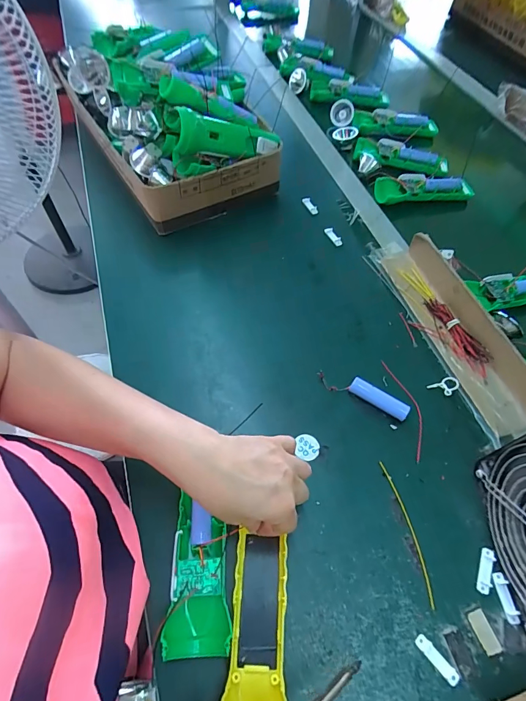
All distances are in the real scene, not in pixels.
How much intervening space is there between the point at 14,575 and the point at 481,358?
0.479 meters

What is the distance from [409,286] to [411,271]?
0.098 feet

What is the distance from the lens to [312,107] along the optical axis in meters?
0.840

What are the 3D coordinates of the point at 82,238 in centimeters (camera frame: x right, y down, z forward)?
(-75.0, -46.4, 156.1)

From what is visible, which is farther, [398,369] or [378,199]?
[378,199]

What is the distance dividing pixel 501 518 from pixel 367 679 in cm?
17.6

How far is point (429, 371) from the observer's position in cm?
44.8

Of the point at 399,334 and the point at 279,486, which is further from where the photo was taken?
the point at 399,334

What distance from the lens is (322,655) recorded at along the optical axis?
301 mm

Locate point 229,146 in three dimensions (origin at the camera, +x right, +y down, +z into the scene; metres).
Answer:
(-0.048, -0.288, 0.529)

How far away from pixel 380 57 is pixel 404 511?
149.4 centimetres

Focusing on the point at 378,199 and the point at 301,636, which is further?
the point at 378,199

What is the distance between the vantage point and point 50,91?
0.455 meters

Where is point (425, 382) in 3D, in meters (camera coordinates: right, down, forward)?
(0.191, 0.038, 0.440)

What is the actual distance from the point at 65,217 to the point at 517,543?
1753 mm

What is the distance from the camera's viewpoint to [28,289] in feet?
4.907

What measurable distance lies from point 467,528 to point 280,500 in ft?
0.674

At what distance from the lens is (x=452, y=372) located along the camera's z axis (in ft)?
1.470

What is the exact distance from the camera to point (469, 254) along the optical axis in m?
0.916

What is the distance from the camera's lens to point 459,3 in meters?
1.138

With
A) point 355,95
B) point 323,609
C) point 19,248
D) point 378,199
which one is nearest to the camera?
point 323,609

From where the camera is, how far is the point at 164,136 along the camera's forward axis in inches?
20.71

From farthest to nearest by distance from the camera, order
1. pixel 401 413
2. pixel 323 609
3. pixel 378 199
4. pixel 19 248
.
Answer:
pixel 19 248, pixel 378 199, pixel 401 413, pixel 323 609
